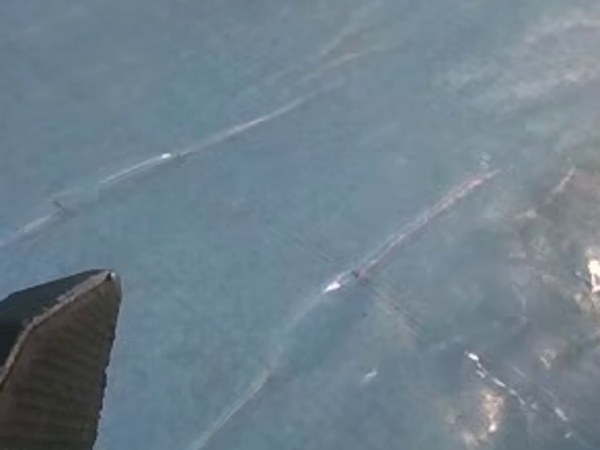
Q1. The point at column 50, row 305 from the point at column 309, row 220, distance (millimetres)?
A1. My estimate is 133 millimetres.

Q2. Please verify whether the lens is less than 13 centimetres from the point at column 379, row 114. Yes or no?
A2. No

